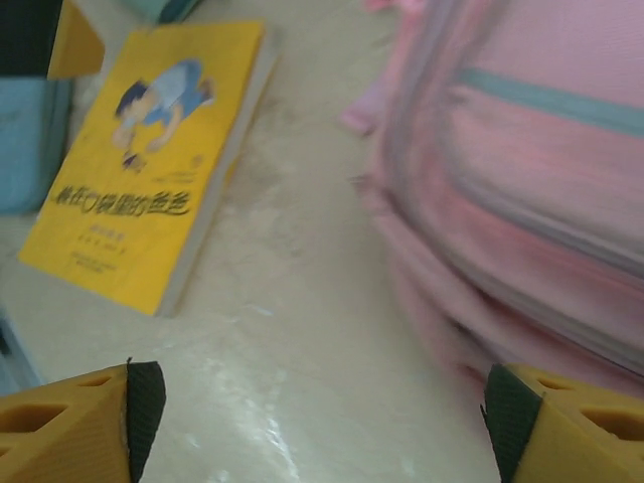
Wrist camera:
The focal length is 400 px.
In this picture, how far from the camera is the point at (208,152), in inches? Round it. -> 10 inches.
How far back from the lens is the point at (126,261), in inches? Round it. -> 10 inches.
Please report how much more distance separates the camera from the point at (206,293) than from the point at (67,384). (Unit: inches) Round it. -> 7 inches.
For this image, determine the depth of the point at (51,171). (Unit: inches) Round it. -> 12 inches.
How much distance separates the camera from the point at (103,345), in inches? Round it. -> 10 inches.
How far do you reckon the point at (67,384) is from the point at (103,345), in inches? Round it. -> 8 inches.
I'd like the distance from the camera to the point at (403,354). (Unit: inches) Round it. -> 8 inches.
